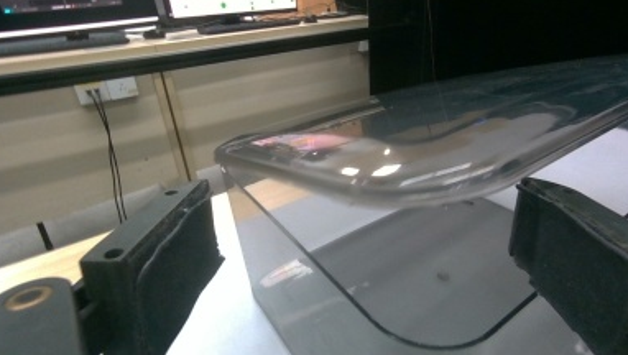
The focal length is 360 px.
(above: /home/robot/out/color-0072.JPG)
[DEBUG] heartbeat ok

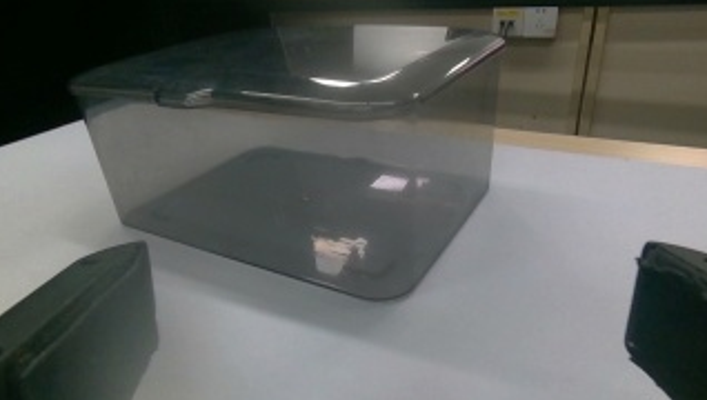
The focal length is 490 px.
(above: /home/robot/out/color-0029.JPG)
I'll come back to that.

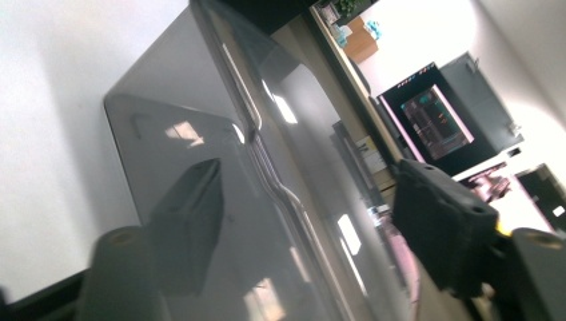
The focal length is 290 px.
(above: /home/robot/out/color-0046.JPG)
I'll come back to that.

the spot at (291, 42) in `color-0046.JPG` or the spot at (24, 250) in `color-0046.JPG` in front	The spot at (24, 250) in `color-0046.JPG`.
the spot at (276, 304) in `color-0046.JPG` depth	11 cm.
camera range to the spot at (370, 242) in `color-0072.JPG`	28 cm.
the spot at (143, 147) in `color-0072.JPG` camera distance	130 cm.
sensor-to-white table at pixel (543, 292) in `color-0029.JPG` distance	24 cm.
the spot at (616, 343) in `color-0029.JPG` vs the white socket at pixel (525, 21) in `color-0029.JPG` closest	The spot at (616, 343) in `color-0029.JPG`.
